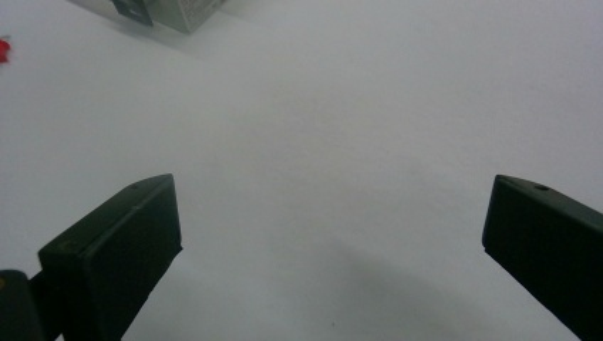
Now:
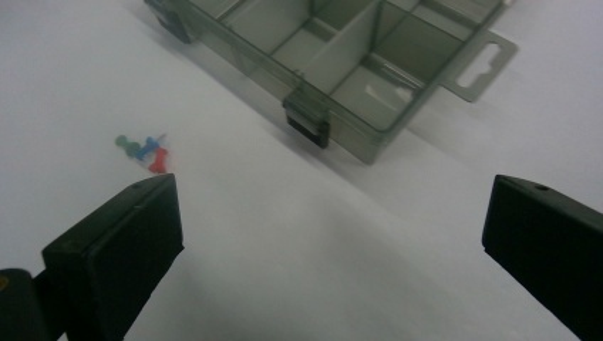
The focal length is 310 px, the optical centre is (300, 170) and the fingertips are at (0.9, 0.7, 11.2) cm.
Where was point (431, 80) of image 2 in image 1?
out of view
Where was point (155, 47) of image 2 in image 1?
out of view
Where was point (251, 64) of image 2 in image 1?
out of view
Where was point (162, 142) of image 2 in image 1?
[6, 41]
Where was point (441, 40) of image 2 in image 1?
out of view
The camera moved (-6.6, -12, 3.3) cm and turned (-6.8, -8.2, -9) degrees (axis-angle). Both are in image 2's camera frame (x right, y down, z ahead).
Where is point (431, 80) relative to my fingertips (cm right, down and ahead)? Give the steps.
Match in image 1: out of view, so can't triangulate
Estimated depth ≈ 13.6 cm
Right of the camera = (x − centre x) × depth / focal length = (431 − 300) × 13.6 / 310 = 5.7 cm
Down from the camera = (y − centre y) × depth / focal length = (80 − 170) × 13.6 / 310 = -3.9 cm
Offset = (right, down, depth) − fingertips = (5.7, -3.9, 13.6) − (0.9, 0.7, 11.2) = (4.8, -4.6, 2.4) cm
Between the fingers? no
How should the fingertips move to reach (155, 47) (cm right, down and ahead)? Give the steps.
Match in image 1: out of view, so can't triangulate
Estimated depth ≈ 20.8 cm
Right of the camera = (x − centre x) × depth / focal length = (155 − 300) × 20.8 / 310 = -9.7 cm
Down from the camera = (y − centre y) × depth / focal length = (47 − 170) × 20.8 / 310 = -8.3 cm
Offset = (right, down, depth) − fingertips = (-9.7, -8.3, 20.8) − (0.9, 0.7, 11.2) = (-10.6, -9.0, 9.6) cm
Between the fingers? no
